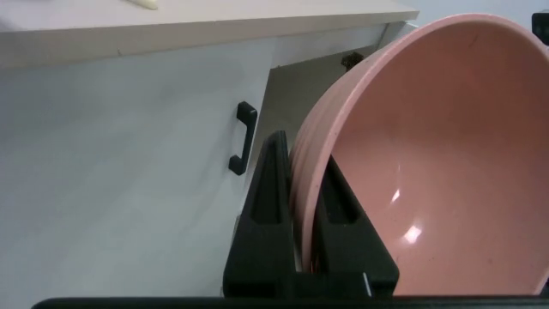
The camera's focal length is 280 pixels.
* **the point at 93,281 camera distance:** 12.2 inches
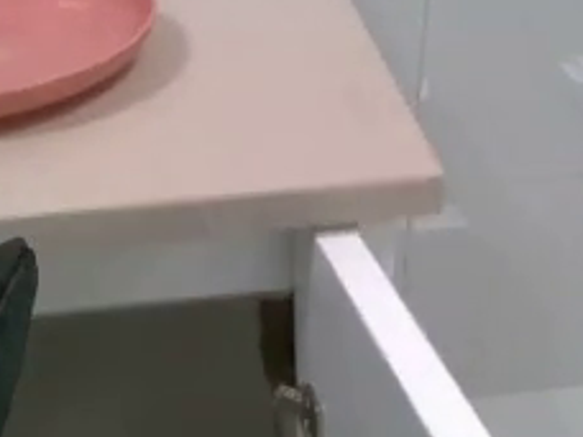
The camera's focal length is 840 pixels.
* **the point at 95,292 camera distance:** 13.5 inches
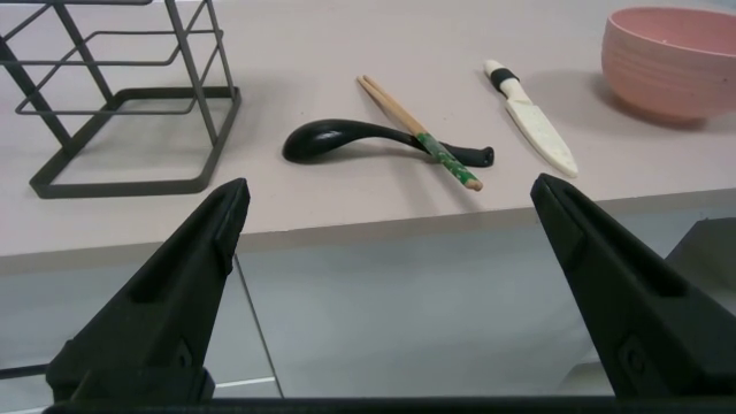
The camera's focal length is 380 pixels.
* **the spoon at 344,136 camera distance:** 11.3 inches
